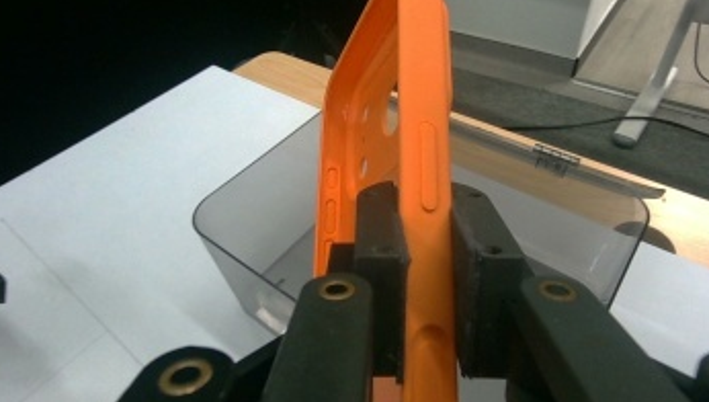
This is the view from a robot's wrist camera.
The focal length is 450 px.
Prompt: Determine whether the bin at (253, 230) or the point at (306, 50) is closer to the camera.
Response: The bin at (253, 230) sits closer.

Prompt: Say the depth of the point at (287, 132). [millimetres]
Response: That's 498 mm.

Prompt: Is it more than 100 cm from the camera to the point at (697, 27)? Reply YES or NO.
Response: YES.

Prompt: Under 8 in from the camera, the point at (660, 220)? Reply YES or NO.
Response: NO.

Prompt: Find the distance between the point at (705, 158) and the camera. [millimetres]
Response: Estimated at 1346 mm.

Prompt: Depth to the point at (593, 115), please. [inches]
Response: It's 61.5 in away.

